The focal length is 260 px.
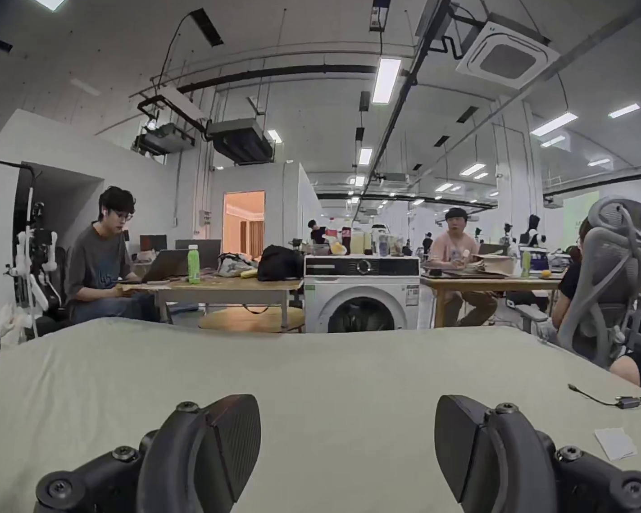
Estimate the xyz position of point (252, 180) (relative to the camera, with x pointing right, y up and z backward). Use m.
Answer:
(-1.735, 1.916, -6.197)

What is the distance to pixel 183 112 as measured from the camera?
406.0cm

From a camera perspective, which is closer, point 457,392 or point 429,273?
point 457,392

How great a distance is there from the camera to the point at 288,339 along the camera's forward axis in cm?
87.9

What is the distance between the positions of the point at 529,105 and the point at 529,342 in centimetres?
767.5

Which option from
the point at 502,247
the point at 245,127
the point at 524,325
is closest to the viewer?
the point at 524,325

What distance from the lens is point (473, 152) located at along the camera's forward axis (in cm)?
655.2

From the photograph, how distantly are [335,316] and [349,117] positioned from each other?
7308mm

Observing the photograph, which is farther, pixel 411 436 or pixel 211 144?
pixel 211 144

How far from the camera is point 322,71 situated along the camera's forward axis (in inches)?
129.22

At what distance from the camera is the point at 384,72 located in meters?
2.96

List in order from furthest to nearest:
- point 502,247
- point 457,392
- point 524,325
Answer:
point 502,247
point 524,325
point 457,392

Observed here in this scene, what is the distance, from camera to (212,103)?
16.921 feet

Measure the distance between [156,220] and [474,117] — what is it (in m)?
8.95

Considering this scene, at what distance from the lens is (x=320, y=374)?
1.928ft

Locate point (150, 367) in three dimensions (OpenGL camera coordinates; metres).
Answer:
(-0.477, -0.287, -0.564)

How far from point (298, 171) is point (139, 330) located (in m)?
5.89

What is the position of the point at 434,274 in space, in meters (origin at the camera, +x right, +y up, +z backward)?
(0.608, -0.087, -1.282)

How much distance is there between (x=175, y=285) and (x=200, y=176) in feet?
18.48

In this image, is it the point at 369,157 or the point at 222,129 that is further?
the point at 369,157

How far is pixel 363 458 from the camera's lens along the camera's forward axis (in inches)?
11.44

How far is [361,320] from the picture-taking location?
52.94 inches

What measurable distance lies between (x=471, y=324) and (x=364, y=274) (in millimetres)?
1543
